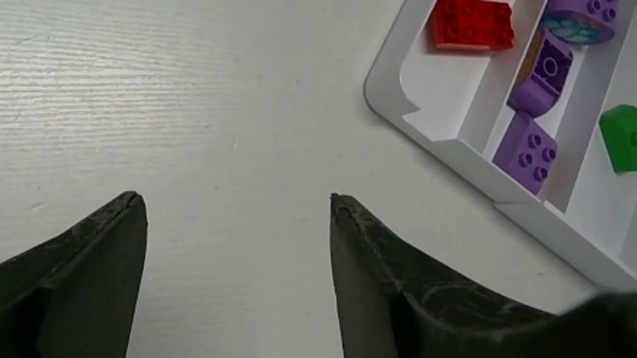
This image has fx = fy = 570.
From the camera's view, to sweep the green lego at (x=630, y=137) away from the gripper, do you sweep to the left?
no

Dragging the white tray at (x=607, y=223) to the left in the image: toward the centre or away from the centre?
toward the centre

Reading the image from its right edge, does the purple brick at (x=528, y=151) come later than the green lego at (x=630, y=137)?
yes

